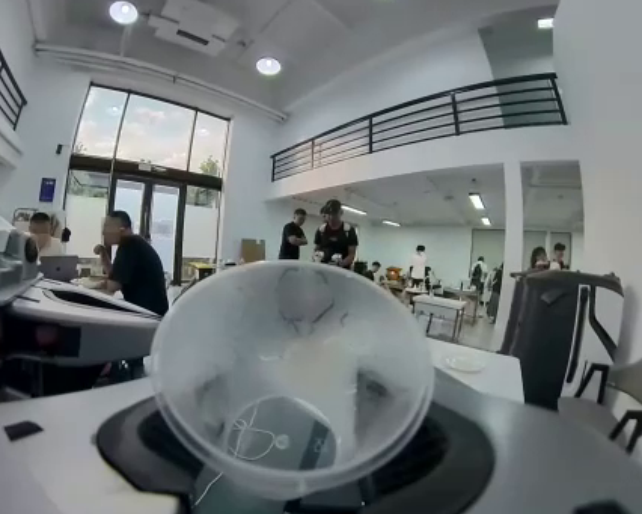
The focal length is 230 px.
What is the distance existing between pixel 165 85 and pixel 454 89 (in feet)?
19.424

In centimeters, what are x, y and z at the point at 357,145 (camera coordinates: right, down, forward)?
(74.9, -215.3, 418.8)

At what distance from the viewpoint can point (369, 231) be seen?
24.244 feet

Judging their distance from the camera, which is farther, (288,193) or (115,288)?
(288,193)

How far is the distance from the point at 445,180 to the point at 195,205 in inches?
212.09

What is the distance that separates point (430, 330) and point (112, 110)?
7707 mm

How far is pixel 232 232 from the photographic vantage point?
17.915 ft

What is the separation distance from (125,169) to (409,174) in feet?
18.410

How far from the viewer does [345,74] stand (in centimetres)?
424.5

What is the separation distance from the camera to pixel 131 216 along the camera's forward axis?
3.938 m

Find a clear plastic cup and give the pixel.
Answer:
(290, 376)

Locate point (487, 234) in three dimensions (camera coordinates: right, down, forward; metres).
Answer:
(4.434, -0.600, 5.464)

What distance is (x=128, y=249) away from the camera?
119.2 centimetres

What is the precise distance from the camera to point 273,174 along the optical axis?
6.055 m

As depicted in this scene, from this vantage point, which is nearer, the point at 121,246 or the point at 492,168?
the point at 121,246

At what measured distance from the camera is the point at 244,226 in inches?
223.40

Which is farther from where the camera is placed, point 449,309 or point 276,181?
point 276,181

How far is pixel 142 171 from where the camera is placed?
396.9 cm
